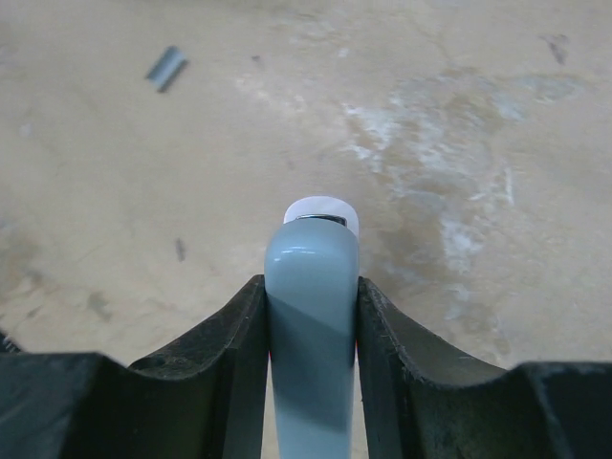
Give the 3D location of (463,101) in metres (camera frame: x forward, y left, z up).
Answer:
(0.214, -0.082, 0.066)

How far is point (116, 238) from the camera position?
0.28 metres

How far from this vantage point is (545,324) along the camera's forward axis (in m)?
0.21

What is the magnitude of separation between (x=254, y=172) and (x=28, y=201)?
6.95 inches

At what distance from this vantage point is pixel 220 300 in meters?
0.26

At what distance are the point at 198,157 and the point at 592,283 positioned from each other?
22.9 cm

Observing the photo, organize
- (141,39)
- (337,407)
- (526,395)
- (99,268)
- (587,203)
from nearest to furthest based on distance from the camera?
(526,395) < (337,407) < (587,203) < (141,39) < (99,268)

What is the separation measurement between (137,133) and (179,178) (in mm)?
42

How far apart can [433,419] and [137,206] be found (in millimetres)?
260

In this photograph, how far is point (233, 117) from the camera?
9.87 inches

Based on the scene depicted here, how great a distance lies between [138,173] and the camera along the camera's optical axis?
27.2 centimetres

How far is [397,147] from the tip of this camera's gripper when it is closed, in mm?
116

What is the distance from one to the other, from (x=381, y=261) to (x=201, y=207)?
11.6 centimetres

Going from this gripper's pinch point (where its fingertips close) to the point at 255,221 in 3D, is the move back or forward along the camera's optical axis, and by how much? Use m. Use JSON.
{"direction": "forward", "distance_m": 0.103}

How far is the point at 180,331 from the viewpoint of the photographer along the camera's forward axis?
27.2 cm

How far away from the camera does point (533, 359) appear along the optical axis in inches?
8.34

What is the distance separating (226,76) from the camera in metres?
0.25

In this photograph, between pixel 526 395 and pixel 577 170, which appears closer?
pixel 526 395

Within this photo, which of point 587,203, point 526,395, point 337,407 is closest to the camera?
point 526,395

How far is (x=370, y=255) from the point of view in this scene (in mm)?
233

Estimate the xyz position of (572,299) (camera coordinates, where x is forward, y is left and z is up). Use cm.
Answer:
(20.5, -13.5, -3.6)

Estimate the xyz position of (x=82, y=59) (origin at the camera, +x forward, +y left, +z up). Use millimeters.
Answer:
(279, 148, 113)

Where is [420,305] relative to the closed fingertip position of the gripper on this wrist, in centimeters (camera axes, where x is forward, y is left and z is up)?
(7.9, -6.1, -1.4)

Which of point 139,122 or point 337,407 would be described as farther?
point 139,122

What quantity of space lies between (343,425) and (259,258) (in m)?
0.13

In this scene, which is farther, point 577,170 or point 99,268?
point 99,268

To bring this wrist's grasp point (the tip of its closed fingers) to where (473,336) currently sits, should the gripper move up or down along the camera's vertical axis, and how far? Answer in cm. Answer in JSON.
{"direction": "down", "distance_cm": 2.9}
